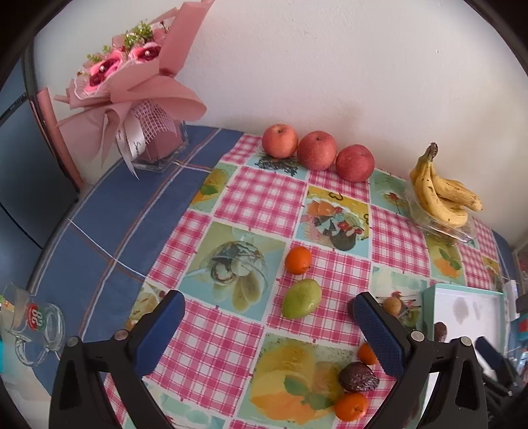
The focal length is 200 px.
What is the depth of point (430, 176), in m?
0.268
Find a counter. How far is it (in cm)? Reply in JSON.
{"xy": [250, 194], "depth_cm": 31.9}
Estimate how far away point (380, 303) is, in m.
0.235
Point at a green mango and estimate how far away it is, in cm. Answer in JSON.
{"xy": [301, 298], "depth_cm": 20.6}
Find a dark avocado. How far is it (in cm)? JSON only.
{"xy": [357, 377], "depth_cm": 15.9}
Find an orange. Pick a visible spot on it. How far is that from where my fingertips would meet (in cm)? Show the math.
Where the fingertips would meet: at (267, 285), depth ≈ 13.1 cm
Orange: at (298, 260), depth ≈ 23.4 cm
Ahead = object depth − fingertip depth = 23.4 − 13.1 = 10.3 cm
Right of the fingertips ≈ 3.6 cm
Down from the fingertips ≈ -0.2 cm
Distance = √(ahead² + right² + down²) = √(10.3² + 3.6² + (-0.2)²) = 10.9 cm
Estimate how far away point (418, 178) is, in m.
0.274
